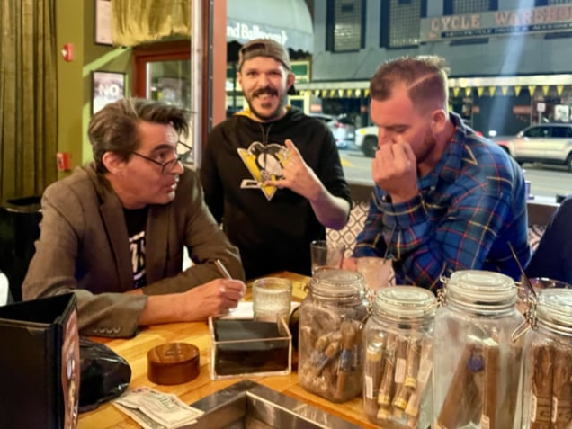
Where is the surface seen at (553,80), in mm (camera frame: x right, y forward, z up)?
(1163, 2398, 583)

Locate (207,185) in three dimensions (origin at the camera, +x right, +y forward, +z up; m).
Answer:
(-0.32, 2.32, 0.12)

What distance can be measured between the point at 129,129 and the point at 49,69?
2846 mm

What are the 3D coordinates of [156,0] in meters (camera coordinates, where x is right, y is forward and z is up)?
(-0.78, 3.52, 1.30)

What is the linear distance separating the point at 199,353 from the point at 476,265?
721mm

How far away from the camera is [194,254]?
1756 mm

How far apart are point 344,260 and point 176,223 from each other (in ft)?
1.79

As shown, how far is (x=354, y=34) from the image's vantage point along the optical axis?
340 centimetres

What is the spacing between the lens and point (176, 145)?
5.63 ft

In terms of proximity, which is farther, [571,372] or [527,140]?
[527,140]

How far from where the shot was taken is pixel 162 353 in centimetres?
110

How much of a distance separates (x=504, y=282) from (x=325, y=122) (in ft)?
5.16

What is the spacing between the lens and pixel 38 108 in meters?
4.13

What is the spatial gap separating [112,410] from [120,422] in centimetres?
4

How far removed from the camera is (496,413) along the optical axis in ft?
2.56

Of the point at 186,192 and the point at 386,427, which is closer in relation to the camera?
the point at 386,427

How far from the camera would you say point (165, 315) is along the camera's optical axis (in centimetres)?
138

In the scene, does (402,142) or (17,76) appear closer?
(402,142)

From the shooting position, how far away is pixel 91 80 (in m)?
3.89

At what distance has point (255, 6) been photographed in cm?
374

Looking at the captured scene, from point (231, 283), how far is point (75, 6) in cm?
315

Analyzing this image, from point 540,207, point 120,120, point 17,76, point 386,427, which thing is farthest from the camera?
point 17,76

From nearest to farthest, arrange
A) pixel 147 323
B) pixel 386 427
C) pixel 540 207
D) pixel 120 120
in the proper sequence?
pixel 386 427, pixel 147 323, pixel 120 120, pixel 540 207
